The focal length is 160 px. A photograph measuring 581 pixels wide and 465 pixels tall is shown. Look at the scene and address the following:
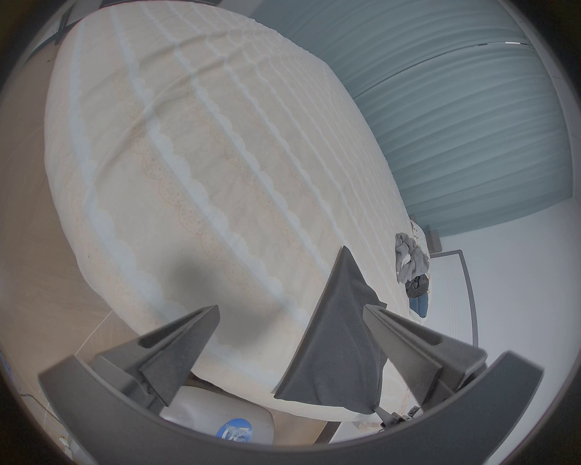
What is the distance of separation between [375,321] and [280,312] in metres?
0.105

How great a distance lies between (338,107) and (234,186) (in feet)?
1.992

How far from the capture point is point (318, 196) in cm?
24.8

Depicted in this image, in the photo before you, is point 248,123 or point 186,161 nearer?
point 186,161

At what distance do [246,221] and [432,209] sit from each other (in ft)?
6.443

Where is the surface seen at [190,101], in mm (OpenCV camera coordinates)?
(-112, -147, 126)

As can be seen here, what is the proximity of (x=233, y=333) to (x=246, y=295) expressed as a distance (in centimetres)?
3.6

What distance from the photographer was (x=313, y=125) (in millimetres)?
301

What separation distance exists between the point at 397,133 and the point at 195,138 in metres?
1.653

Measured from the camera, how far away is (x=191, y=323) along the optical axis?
2.46 inches

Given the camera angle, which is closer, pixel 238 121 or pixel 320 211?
pixel 238 121

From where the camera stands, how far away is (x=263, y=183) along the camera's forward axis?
177 mm

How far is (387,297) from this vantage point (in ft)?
1.311

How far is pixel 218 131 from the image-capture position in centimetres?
14.7

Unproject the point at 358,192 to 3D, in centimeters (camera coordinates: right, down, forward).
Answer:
(17.5, -10.2, 37.6)

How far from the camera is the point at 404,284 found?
0.595 metres

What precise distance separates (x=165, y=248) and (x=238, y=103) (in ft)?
0.676

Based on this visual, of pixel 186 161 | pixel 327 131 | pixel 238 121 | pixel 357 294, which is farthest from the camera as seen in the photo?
pixel 327 131

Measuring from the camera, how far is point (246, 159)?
16.7cm

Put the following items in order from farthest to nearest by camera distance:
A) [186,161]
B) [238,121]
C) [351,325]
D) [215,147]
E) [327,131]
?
[327,131], [351,325], [238,121], [215,147], [186,161]

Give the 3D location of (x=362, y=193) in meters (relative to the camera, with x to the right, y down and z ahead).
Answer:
(0.197, -0.104, 0.396)

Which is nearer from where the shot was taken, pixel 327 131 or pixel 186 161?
pixel 186 161

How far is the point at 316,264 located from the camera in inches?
8.28
